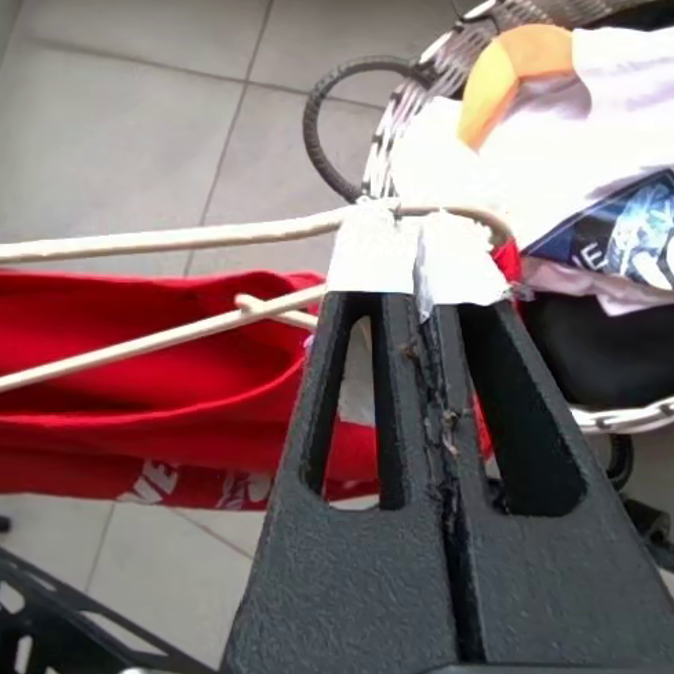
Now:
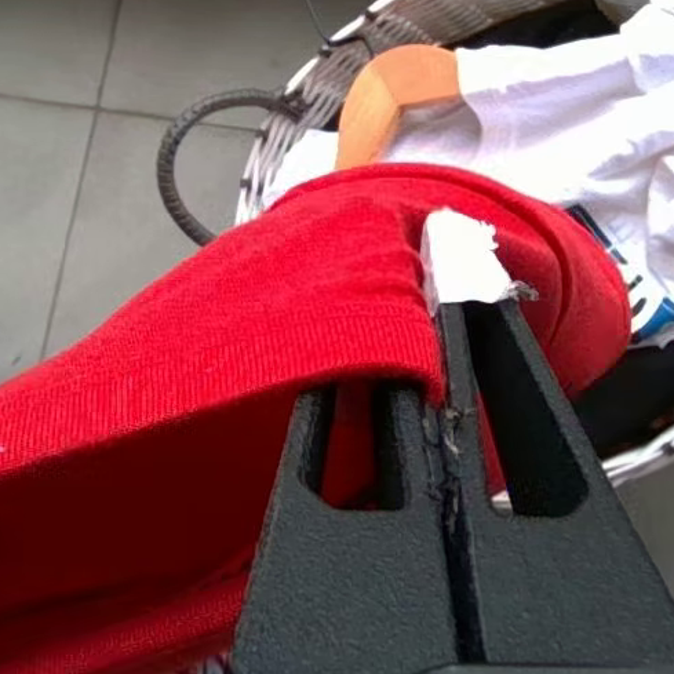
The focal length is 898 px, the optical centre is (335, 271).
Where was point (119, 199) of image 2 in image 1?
[258, 163]
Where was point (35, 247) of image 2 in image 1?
[179, 202]
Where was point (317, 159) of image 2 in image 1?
[440, 125]
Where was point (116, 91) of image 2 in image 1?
[264, 67]
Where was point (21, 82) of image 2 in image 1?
[181, 54]
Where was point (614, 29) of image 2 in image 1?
out of view
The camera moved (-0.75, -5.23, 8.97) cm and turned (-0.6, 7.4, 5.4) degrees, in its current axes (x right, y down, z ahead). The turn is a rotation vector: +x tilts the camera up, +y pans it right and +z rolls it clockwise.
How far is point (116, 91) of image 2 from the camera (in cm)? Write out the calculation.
In image 1: (264, 67)
Lens distortion: small
Corrected for the turn = (264, 67) rotated by (0.6, -7.4, -5.4) degrees = (125, 66)
Parallax in y = 66 − 91 = -25 px
Pixels from centre = 66 − 271 = -205 px
Depth = (focal length × move down − pixels from centre × move ahead) / parallax = (898 × (-5.23) − (-205) × 8.97) / (-25) = (-4696.54 − (-1838.85)) / (-25) = -2857.69 / (-25) = 114.3 cm
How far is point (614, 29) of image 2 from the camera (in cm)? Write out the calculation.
In image 1: out of view, so can't triangulate
Depth ≈ 60.4 cm
